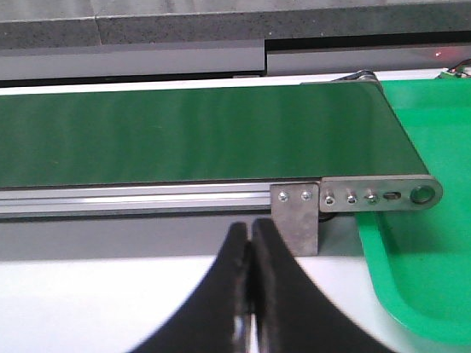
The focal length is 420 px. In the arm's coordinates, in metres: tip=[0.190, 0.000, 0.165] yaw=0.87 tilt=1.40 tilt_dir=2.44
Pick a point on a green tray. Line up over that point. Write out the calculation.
Green tray: at (447, 263)
Where the gripper would land: below the picture
Offset right in the picture ~ 0.134 m
Offset up in the picture ~ 0.131 m
Picture right, in the arm's axes = (cos(yaw), sin(yaw)) = (cos(0.87), sin(0.87)) = (0.645, 0.764)
Picture up, in the arm's axes = (-sin(yaw), cos(yaw)) = (-0.764, 0.645)
Move = offset right * picture right + offset up * picture up = 0.134 * (0.645, 0.764) + 0.131 * (-0.764, 0.645) = (-0.014, 0.187) m
New position = tip + move = (0.190, 0.000) + (-0.014, 0.187) = (0.176, 0.187) m
Length of the move = sqrt((-0.014)**2 + 0.187**2) = 0.188 m
Lined up before the move (within 0.02 m)? 0.188 >= 0.02, so no
